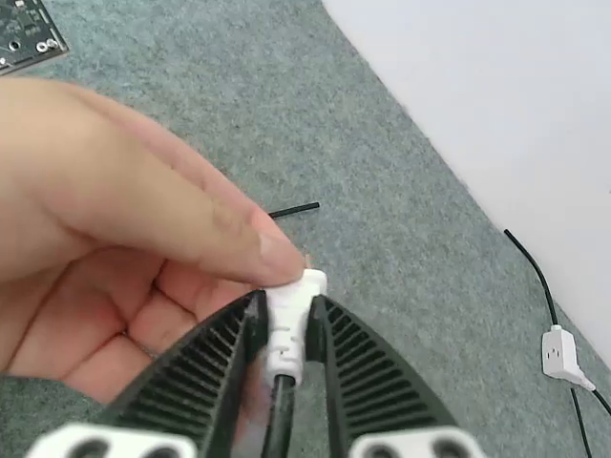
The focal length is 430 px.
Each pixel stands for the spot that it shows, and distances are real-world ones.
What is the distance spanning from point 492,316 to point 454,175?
0.178 metres

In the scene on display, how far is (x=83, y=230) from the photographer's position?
9.8cm

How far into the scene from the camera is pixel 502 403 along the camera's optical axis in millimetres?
436

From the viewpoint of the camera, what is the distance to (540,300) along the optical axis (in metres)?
0.523

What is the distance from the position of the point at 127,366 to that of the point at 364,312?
0.285m

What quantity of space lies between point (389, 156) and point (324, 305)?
40.1cm

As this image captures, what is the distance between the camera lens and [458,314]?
1.496 feet

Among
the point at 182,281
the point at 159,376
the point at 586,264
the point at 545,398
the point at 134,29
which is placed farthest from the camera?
the point at 586,264

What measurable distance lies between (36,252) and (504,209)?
1.741 feet

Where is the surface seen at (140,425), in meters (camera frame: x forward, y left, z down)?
(0.078, 0.031, 0.035)

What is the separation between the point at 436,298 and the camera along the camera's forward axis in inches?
17.76

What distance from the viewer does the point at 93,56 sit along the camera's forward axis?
38.0 cm

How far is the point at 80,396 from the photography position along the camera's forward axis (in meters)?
0.283

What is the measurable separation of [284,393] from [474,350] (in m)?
0.384

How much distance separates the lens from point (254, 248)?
0.406ft

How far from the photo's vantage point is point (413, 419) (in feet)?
0.272

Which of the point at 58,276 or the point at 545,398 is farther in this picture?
the point at 545,398

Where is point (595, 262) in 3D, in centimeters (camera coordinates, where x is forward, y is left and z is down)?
(49.7, -32.2, 3.8)

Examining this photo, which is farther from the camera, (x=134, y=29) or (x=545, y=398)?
(x=545, y=398)

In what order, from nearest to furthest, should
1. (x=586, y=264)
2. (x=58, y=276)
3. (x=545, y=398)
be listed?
1. (x=58, y=276)
2. (x=545, y=398)
3. (x=586, y=264)

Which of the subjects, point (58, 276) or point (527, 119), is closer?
point (58, 276)

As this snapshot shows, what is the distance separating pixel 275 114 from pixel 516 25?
25.7 cm

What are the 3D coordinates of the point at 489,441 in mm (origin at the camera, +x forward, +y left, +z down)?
(411, -165, 201)
